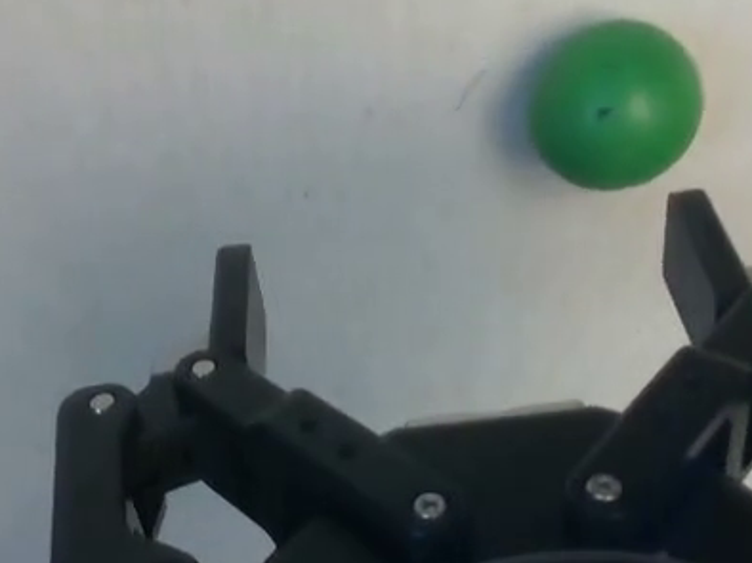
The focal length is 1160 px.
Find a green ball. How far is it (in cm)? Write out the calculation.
Location: (617, 104)
Endpoints: (525, 104), (703, 104)
Apparent span = 703 - 525 = 178 px
Actual span ~ 4.4 cm
Distance = focal length * actual span / apparent span = 1160 * 4.4 / 178 = 28.7 cm
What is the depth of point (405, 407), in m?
0.401
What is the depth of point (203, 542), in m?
0.446
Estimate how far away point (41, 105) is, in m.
0.337
